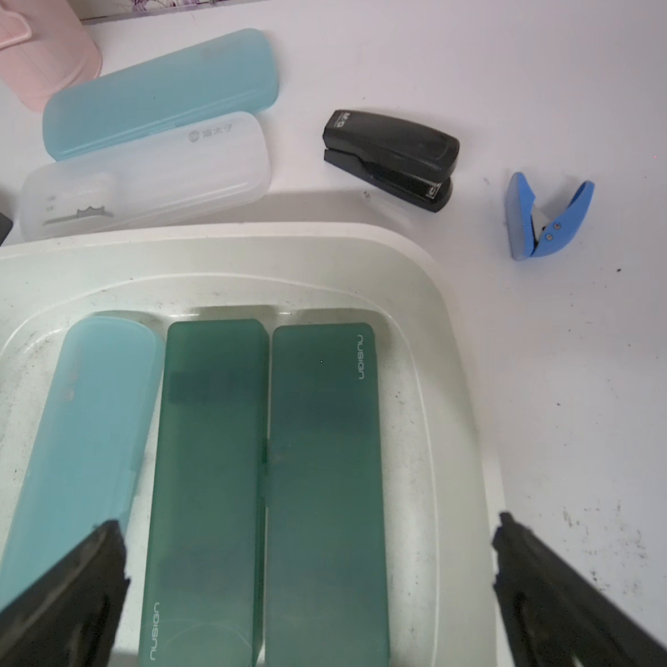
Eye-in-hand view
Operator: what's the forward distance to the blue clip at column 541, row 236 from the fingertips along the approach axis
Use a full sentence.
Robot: Projected onto the approach axis, the distance from the fingertips to the blue clip at column 541, row 236 comes to 196 millimeters.
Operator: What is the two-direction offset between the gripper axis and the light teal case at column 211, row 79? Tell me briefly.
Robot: The gripper should go 85 millimeters left and 122 millimeters up.
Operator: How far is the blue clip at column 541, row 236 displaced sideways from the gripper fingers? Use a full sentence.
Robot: The side-to-side move that centers the gripper on the blue clip at column 541, row 236 is 162 millimeters right.
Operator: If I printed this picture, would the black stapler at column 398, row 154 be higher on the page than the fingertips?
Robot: Yes.
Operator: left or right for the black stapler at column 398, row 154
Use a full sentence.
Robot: To bring the tool in line with the black stapler at column 398, row 154, nudge it right.
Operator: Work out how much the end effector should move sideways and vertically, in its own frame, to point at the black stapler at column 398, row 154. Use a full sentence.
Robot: It's 67 millimeters right and 70 millimeters up in the gripper's frame.
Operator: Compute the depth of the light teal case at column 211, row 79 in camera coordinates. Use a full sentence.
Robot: The light teal case at column 211, row 79 has a depth from the camera of 345 millimeters.
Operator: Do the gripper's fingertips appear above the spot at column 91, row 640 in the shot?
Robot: Yes.
